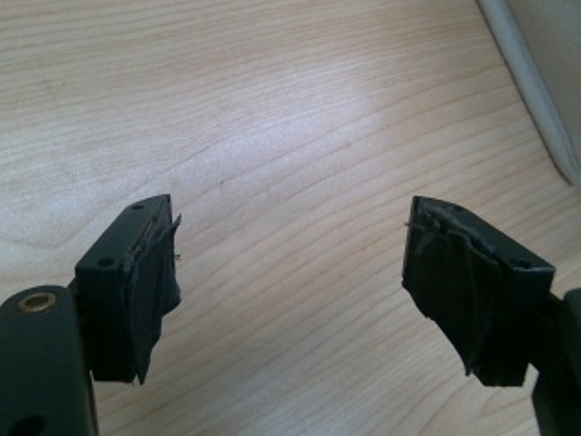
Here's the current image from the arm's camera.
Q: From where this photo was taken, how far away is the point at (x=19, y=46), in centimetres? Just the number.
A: 12.2
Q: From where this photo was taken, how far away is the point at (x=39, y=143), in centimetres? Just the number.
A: 11.9
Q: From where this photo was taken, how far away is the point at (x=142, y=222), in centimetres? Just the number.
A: 8.1
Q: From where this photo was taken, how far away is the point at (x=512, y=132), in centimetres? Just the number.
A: 19.0
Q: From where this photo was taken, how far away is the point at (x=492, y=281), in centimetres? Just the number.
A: 7.5
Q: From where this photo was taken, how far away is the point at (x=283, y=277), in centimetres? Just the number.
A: 14.0
